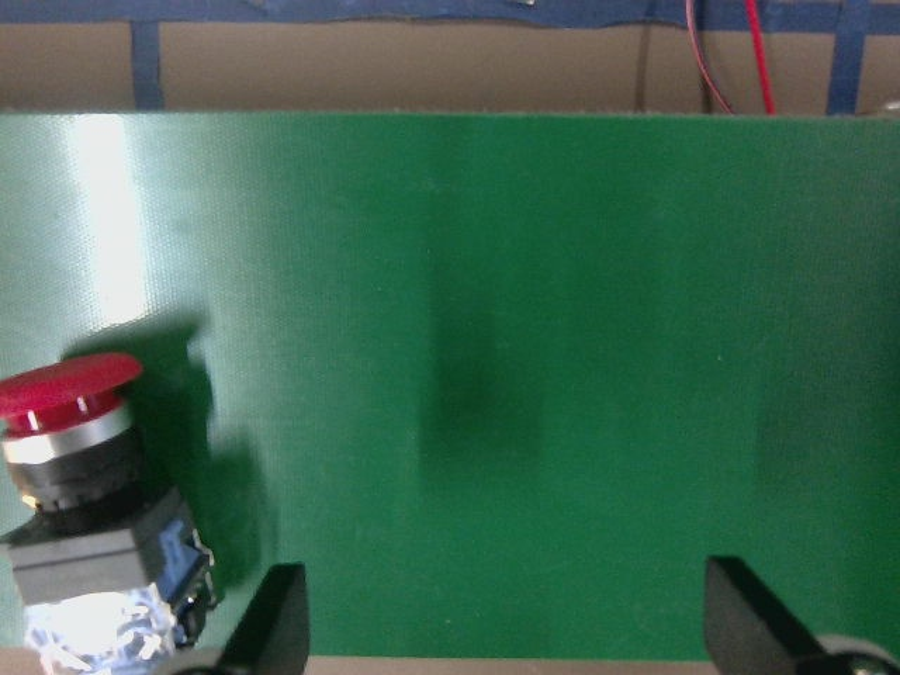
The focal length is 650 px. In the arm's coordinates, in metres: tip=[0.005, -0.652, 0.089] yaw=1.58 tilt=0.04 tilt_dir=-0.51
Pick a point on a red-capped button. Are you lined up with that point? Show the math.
Red-capped button: at (48, 400)
Where the gripper would land: (497, 532)
Error right in the image ≈ -0.105 m
Error up in the image ≈ 0.047 m
Image right, in the arm's axes = (cos(yaw), sin(yaw)) = (cos(1.58), sin(1.58)) = (-0.009, 1.000)
Image up, in the arm's axes = (-sin(yaw), cos(yaw)) = (-1.000, -0.009)
Move = error right × image right + error up × image up = -0.105 × (-0.009, 1.000) + 0.047 × (-1.000, -0.009) = (-0.046, -0.105) m
New position = tip + move = (0.005, -0.652) + (-0.046, -0.105) = (-0.041, -0.757) m
Distance to move = √((-0.046)² + (-0.105)²) = 0.115 m
Lined up (within 0.02 m)? 0.115 ≥ 0.02, so no
